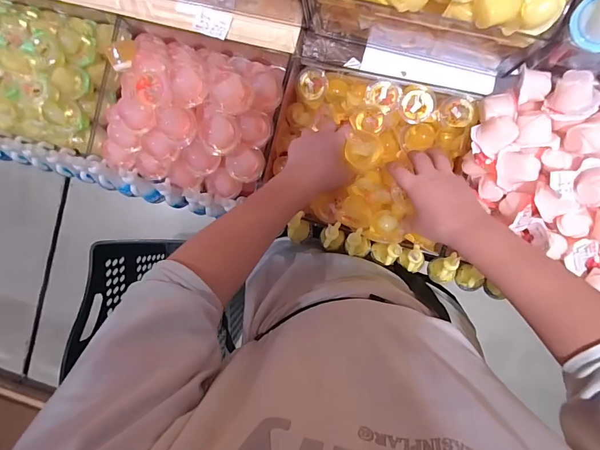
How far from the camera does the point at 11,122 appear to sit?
69.0 centimetres

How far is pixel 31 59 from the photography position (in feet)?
1.955

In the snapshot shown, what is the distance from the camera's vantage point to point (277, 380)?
306 millimetres

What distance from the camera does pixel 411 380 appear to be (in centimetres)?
29.6

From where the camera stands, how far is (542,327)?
377 mm

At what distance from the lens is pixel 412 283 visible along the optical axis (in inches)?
21.61

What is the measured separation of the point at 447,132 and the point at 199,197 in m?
0.395

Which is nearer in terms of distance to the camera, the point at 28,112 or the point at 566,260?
the point at 566,260

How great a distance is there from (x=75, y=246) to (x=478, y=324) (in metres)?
1.679

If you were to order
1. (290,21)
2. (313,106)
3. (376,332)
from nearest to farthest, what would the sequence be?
(376,332) < (290,21) < (313,106)

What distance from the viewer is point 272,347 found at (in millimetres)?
361

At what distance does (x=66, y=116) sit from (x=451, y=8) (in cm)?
62.2

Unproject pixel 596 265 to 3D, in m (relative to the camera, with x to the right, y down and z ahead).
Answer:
(0.396, 0.055, 0.494)

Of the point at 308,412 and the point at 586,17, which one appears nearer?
the point at 308,412

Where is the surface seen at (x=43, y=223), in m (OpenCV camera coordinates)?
(-1.233, -0.007, 1.779)

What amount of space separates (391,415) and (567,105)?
458 mm

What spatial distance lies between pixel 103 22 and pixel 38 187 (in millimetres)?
1369

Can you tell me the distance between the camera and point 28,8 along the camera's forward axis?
2.216 feet

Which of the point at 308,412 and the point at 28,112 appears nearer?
the point at 308,412

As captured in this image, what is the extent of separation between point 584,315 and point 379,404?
0.223 m

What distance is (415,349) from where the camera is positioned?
13.07 inches

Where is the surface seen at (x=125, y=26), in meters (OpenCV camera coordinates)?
(-0.310, -0.353, 0.657)

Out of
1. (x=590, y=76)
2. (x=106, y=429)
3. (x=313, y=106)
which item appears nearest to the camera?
(x=106, y=429)
